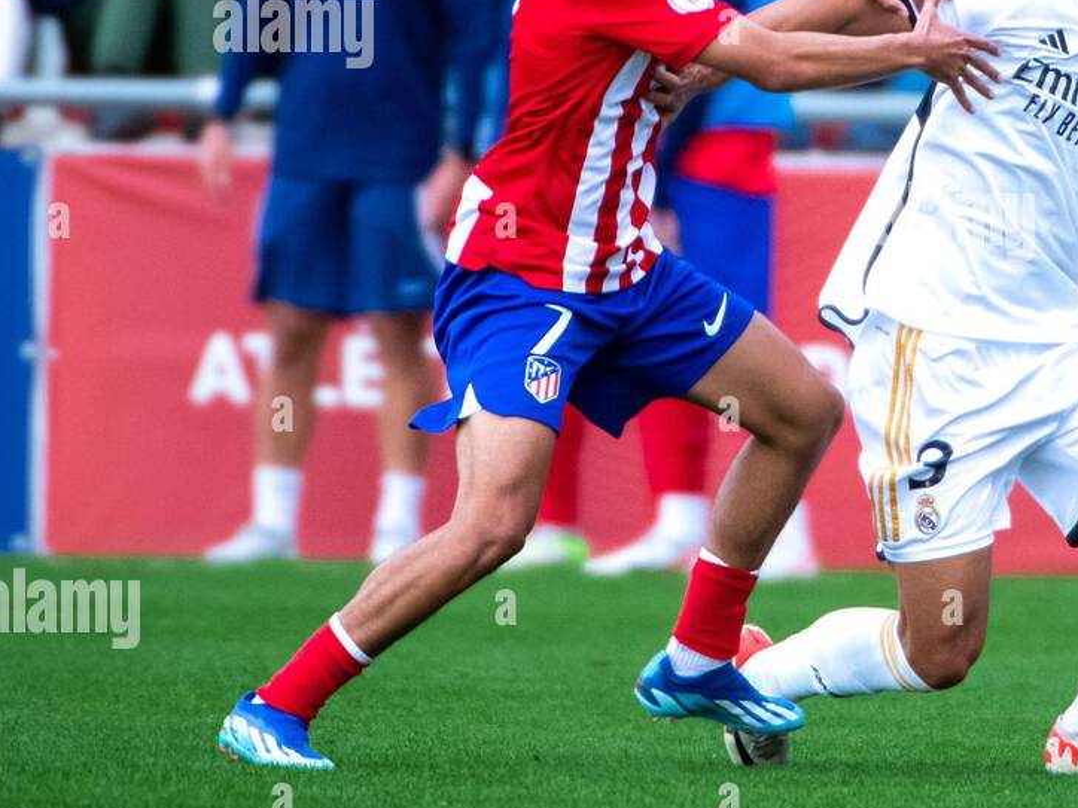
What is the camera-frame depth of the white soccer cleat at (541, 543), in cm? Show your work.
Edge pixels: (508, 561), (588, 554)
Actual size across the line of sight: about 28.5 cm
Apparent size = sqrt((588 - 508)^2 + (561 - 554)^2) = 80 px
Focal length: about 2900 px
Depth = focal length * actual size / apparent size = 2900 * 28.5 / 80 = 1033.1 cm
